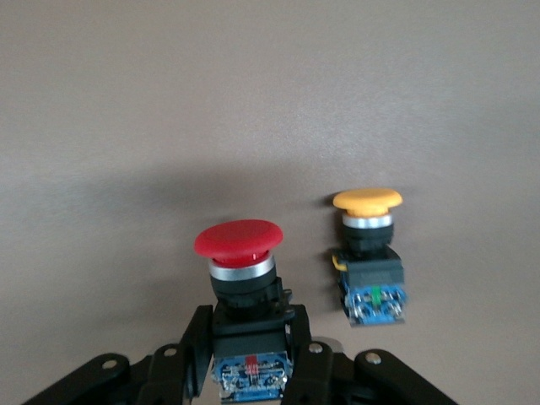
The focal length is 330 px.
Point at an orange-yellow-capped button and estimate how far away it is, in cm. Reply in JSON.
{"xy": [368, 254], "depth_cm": 18.4}
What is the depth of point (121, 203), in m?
0.210
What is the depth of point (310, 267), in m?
0.213
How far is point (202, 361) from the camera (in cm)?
13.4
